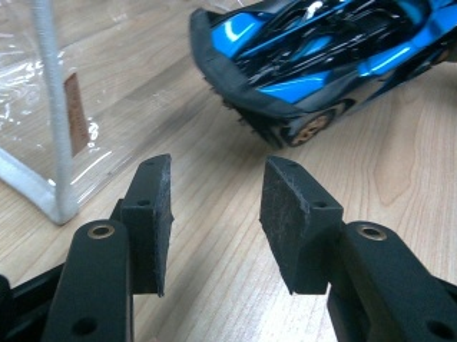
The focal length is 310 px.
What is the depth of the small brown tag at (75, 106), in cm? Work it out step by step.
Physical size ≈ 3.1 cm
Opposite edges: (71, 75), (81, 149)
Apparent size = √((81 - 71)² + (149 - 75)²) = 75 px
Depth = focal length · physical size / apparent size = 310 · 3.1 / 75 = 12.8 cm
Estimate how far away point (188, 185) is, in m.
0.161
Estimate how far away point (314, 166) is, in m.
0.185
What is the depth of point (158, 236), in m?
0.076
